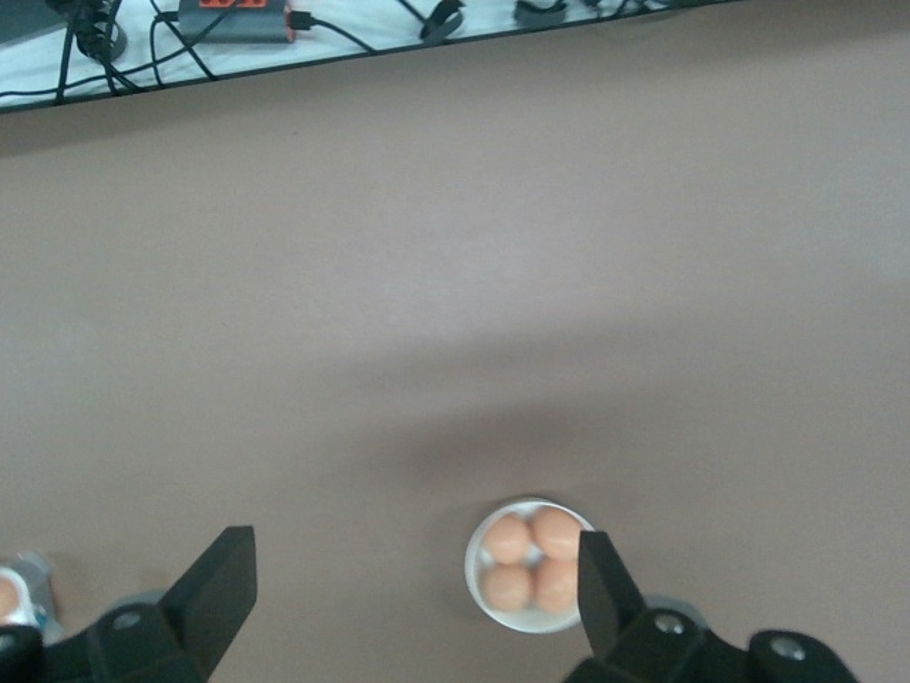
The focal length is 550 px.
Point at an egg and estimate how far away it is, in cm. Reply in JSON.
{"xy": [506, 541], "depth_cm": 47.4}
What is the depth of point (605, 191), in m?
0.503
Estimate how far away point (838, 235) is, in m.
0.502
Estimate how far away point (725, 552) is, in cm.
52.3
